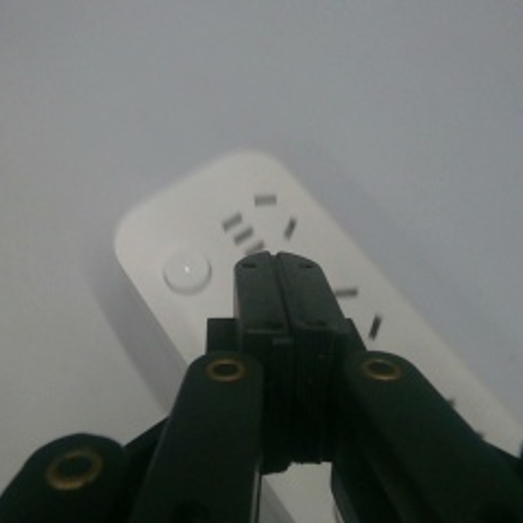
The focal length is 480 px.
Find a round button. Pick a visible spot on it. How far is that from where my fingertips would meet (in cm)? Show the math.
Where the fingertips would meet: at (259, 288), depth ≈ 11.2 cm
Round button: at (188, 271), depth ≈ 14.1 cm
Forward = object depth - fingertip depth = 14.1 - 11.2 = 2.9 cm
Right of the fingertips ≈ -1.9 cm
Down from the fingertips ≈ -0.4 cm
Distance = √(forward² + right² + down²) = √(2.9² + (-1.9)² + (-0.4)²) = 3.5 cm
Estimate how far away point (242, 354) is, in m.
0.07
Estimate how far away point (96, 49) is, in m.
0.22
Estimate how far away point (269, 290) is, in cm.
8.9
